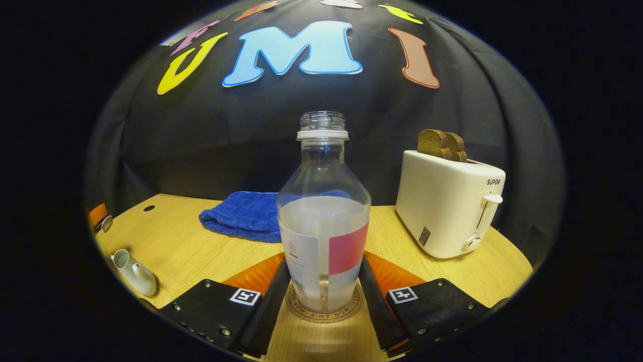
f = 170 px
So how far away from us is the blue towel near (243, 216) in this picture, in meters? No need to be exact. Approximately 0.28 m.
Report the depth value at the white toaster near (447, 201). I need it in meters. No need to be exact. Approximately 0.16 m.
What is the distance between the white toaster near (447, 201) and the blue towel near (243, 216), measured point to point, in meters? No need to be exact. Approximately 0.34 m.
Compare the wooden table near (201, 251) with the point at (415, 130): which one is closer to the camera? The wooden table near (201, 251).
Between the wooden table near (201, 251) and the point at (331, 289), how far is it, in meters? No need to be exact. Approximately 0.25 m.
